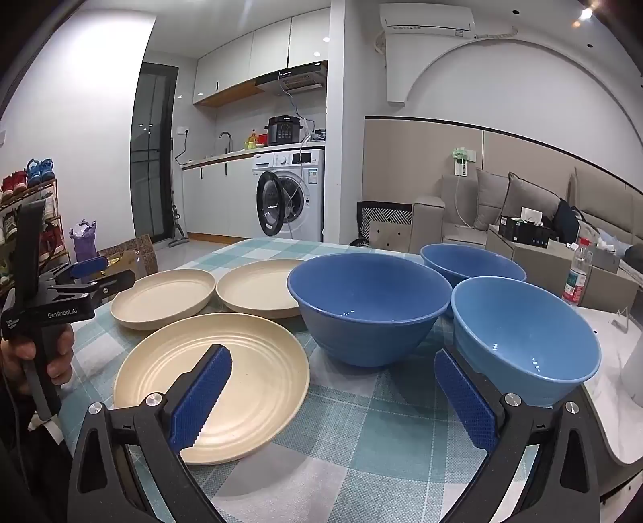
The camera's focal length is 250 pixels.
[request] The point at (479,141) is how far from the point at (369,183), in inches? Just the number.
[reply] 42.1
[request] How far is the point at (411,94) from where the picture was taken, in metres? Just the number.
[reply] 1.627
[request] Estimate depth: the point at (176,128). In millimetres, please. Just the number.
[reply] 1975
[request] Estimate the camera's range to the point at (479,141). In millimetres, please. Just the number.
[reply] 1533
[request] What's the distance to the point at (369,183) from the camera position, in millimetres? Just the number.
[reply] 2070
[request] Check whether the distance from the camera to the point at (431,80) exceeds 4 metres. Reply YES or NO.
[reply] NO
